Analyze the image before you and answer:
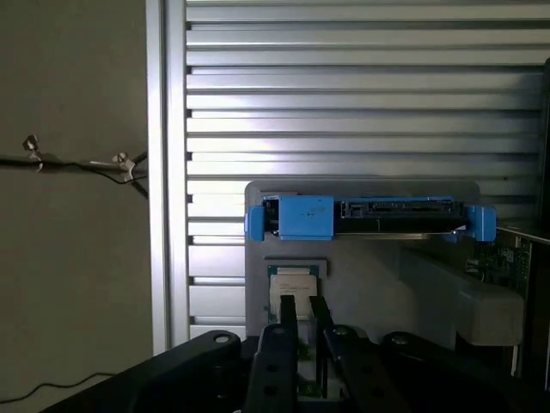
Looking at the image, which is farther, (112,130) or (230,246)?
(112,130)

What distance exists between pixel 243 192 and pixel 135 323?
104.6 cm

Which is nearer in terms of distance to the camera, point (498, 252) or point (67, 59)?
point (498, 252)

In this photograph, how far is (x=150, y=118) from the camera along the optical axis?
30.7cm

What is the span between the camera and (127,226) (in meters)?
1.141

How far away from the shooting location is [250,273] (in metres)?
0.309

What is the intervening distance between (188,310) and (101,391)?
254mm

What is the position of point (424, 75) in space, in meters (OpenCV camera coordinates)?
(0.134, -0.121, 0.301)

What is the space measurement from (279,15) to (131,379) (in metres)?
0.309

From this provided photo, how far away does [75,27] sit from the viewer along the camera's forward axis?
1.112m

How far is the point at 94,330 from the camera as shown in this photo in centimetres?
117.4

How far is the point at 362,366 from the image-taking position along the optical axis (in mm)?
86

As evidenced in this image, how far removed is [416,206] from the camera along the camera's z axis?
0.160 meters

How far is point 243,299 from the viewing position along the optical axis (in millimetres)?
319

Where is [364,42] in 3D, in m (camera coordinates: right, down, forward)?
(0.081, -0.150, 0.300)

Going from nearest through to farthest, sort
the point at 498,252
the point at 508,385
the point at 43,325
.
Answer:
the point at 508,385, the point at 498,252, the point at 43,325

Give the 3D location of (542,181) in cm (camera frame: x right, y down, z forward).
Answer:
(23.2, -2.5, 28.9)

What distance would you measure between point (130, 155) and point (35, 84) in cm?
40.6

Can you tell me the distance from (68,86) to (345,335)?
1324mm

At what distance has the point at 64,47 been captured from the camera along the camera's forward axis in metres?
1.118

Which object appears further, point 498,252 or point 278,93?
point 278,93

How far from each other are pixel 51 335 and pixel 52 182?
0.538m

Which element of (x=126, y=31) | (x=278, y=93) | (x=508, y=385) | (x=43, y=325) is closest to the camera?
(x=508, y=385)
